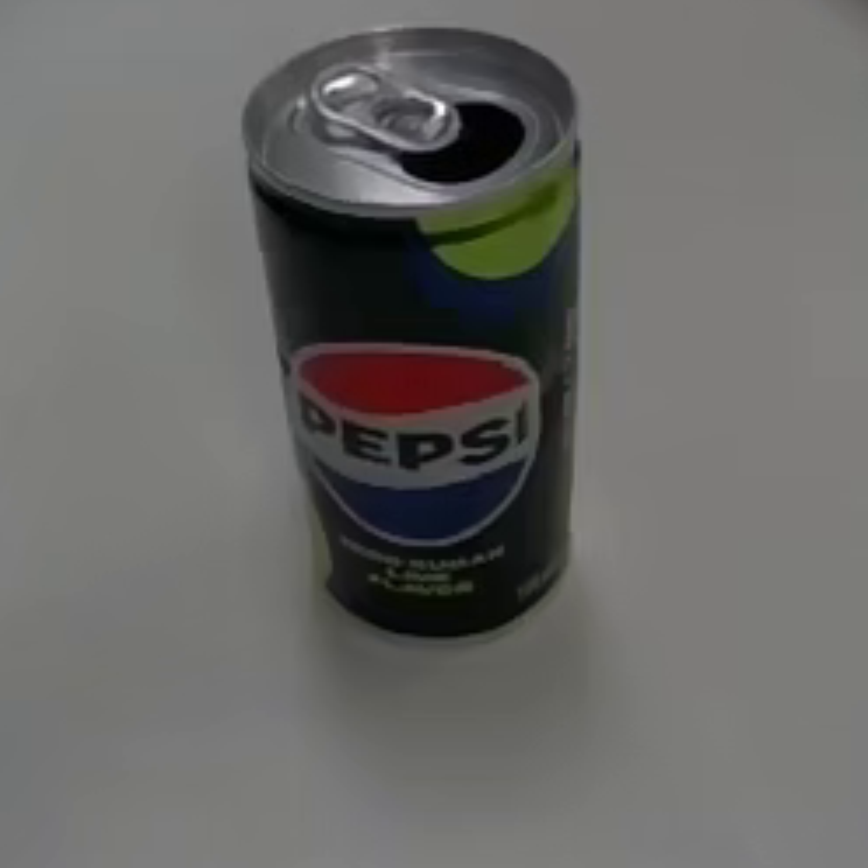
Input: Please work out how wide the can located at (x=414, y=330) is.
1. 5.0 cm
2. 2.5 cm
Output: 1
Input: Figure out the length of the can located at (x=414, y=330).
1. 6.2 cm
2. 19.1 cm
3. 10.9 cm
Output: 3
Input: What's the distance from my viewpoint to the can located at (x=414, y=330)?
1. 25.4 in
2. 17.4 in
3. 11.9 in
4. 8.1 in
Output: 4
